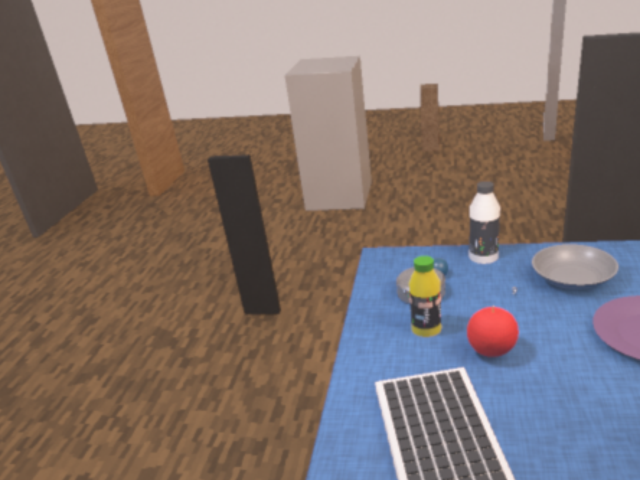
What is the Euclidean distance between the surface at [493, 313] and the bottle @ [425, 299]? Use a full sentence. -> The direct distance between the surface at [493, 313] and the bottle @ [425, 299] works out to 4 inches.
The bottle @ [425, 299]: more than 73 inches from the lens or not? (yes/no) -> no
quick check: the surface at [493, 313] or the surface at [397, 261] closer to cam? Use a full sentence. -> In the comparison between the surface at [493, 313] and the surface at [397, 261], the closer to the camera is the surface at [493, 313].
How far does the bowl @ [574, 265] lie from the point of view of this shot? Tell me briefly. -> The depth of the bowl @ [574, 265] is 42 inches.
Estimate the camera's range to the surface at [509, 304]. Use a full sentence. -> Relative to the camera, the surface at [509, 304] sits at a depth of 39 inches.
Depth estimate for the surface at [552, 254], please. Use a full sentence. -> The distance from the camera to the surface at [552, 254] comes out to 42 inches.
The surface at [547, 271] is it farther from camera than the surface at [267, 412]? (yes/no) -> no
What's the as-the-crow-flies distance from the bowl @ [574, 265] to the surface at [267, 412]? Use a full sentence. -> The direct distance between the bowl @ [574, 265] and the surface at [267, 412] works out to 52 inches.
